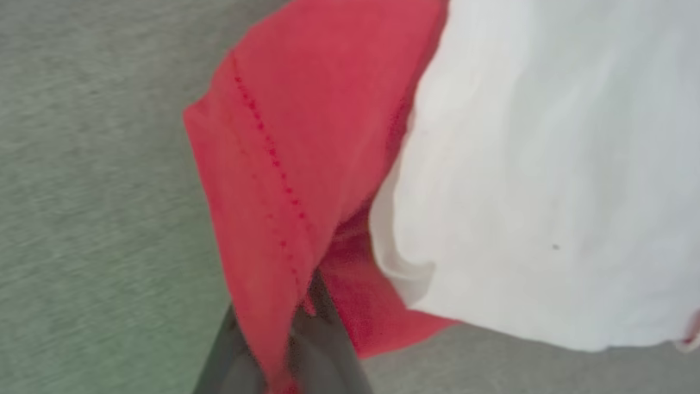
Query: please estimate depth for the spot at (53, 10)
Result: approximately 8.9 cm
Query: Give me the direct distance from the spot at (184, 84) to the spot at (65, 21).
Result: approximately 3.1 cm
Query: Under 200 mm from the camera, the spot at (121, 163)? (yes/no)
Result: yes
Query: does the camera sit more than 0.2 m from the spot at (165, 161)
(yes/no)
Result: no
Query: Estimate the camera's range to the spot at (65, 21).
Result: approximately 9.0 cm
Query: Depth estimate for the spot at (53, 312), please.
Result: approximately 9.5 cm
